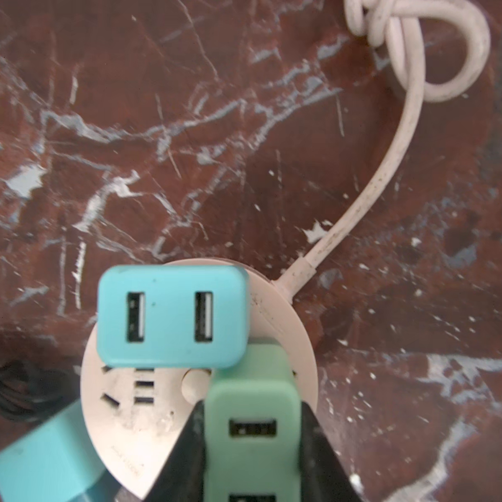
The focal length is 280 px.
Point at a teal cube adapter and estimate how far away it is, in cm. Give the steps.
Location: (173, 314)
Endpoints: (98, 316), (249, 316)
Span in pixels = 249 - 98 = 151 px
Real span: about 4.1 cm
Depth = focal length * real span / span in pixels = 280 * 4.1 / 151 = 7.6 cm
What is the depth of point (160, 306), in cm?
7.6
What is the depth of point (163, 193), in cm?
15.1
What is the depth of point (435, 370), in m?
0.146
